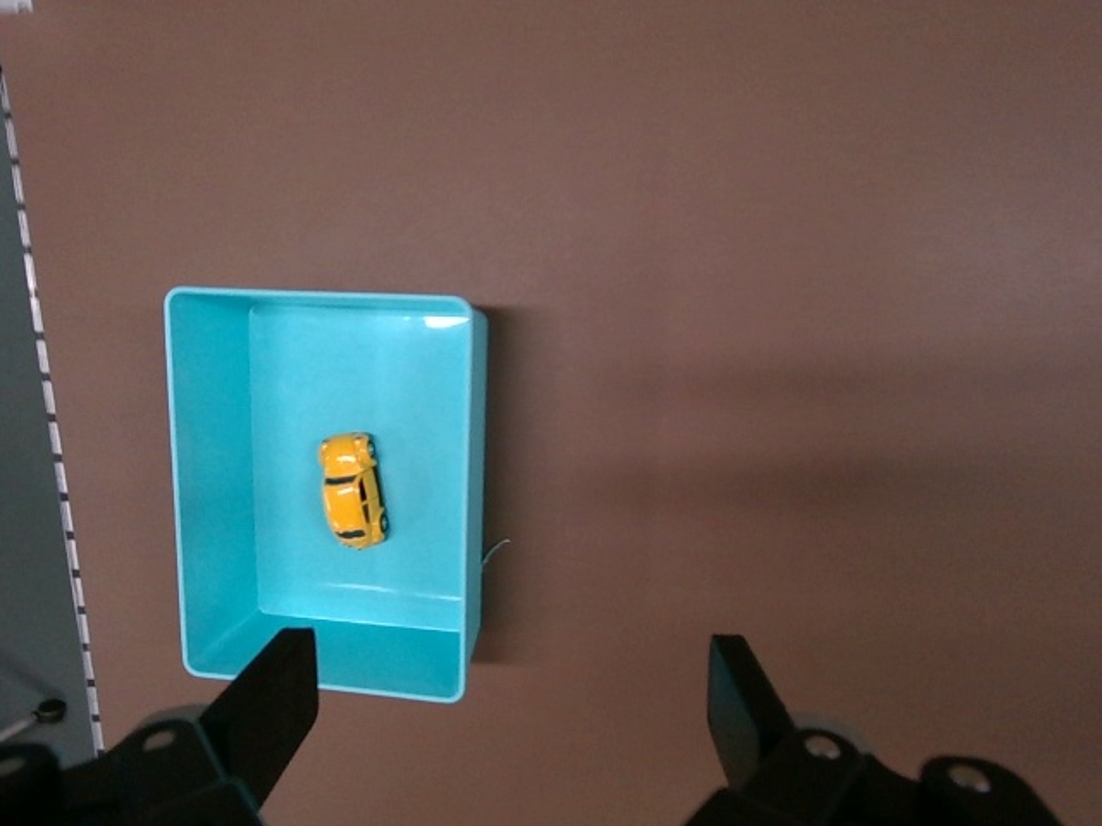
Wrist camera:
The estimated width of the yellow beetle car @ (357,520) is 5.1 cm.
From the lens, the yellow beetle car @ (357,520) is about 59.8 cm away.
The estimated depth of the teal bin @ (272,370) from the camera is 62.1 cm.
